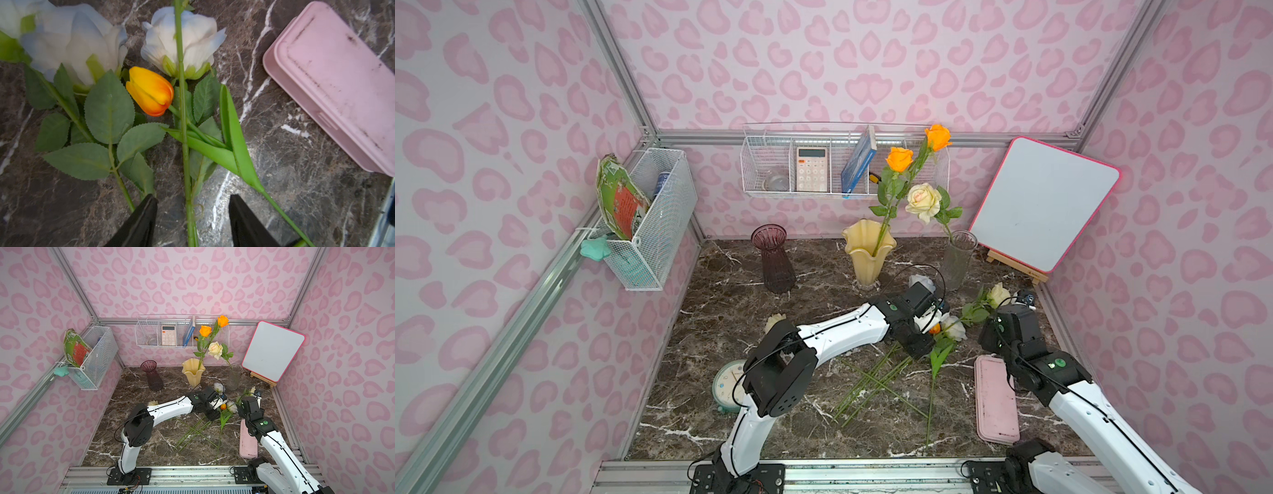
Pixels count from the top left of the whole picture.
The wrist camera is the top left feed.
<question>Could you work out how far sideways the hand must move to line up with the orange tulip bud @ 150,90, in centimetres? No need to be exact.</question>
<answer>4 cm left</answer>
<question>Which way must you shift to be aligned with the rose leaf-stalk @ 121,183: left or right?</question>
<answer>Left</answer>
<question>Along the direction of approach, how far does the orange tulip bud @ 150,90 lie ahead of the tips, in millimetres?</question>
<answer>~53 mm</answer>
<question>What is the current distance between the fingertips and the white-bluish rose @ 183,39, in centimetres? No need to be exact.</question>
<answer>~12 cm</answer>
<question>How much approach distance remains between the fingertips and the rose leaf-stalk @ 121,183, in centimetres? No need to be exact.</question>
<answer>~3 cm</answer>
